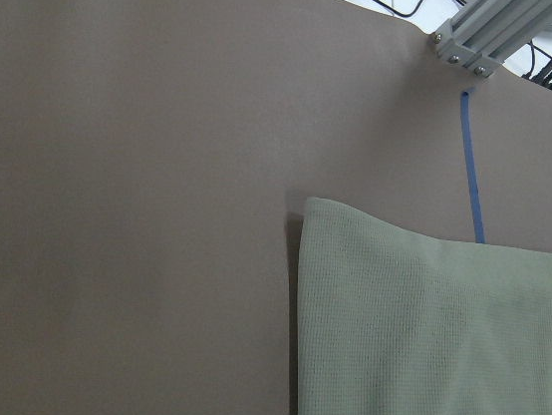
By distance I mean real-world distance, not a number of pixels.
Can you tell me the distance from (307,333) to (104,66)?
8.43 inches

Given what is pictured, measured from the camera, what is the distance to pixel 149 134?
297 mm

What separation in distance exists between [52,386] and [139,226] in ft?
0.30

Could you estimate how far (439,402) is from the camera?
0.30 metres

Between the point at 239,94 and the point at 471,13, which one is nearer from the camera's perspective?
the point at 239,94

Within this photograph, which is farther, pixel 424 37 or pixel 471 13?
pixel 424 37

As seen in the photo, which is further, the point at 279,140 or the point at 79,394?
the point at 279,140

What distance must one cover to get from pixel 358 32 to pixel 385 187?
0.500 feet

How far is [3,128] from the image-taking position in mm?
262

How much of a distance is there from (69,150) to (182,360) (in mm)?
137

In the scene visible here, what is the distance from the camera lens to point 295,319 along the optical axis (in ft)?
0.95

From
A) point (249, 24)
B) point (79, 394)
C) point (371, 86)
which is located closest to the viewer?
point (79, 394)

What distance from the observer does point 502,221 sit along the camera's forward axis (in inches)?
15.78

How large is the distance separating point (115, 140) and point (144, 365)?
134mm

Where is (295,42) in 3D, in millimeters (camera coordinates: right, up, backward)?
(16, 135, -380)

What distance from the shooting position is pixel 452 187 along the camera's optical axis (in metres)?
0.39

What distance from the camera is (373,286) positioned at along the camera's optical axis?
319 mm

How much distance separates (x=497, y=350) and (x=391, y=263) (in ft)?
0.34

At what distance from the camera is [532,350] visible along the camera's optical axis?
35.6 cm

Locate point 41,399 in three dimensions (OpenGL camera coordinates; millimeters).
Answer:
(-112, -92, -223)

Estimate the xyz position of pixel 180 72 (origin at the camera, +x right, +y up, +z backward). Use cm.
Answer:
(-6.6, 9.4, -32.4)

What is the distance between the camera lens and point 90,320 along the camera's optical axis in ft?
0.80

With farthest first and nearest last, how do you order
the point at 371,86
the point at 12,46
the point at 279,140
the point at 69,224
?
the point at 371,86, the point at 279,140, the point at 12,46, the point at 69,224
